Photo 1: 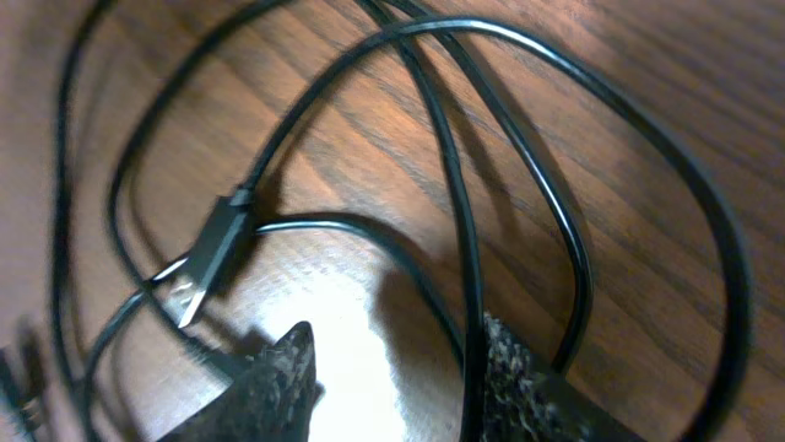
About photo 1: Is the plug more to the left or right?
Left
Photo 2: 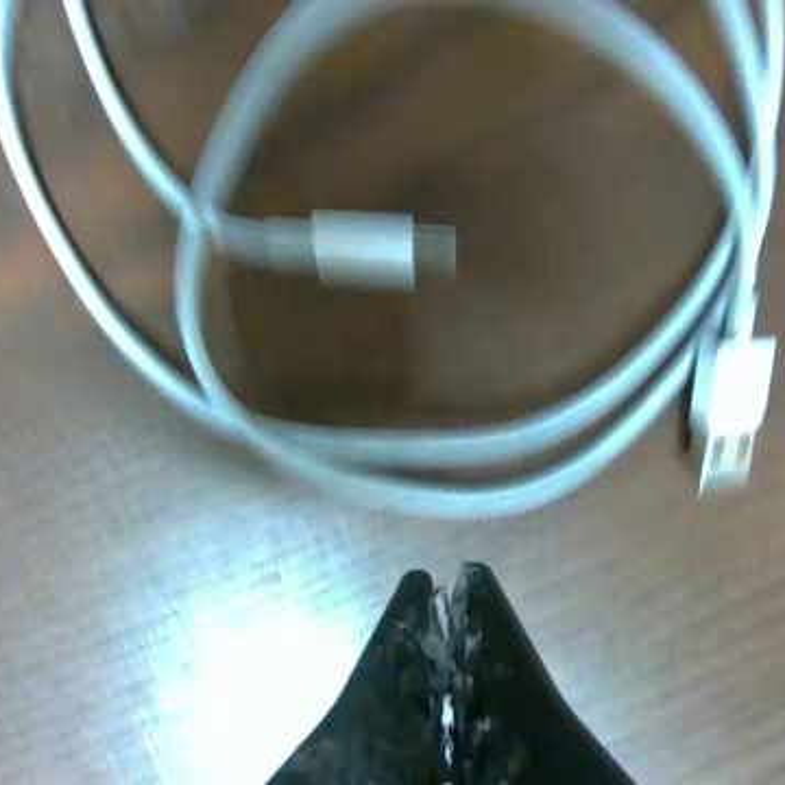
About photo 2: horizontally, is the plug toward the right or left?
Right
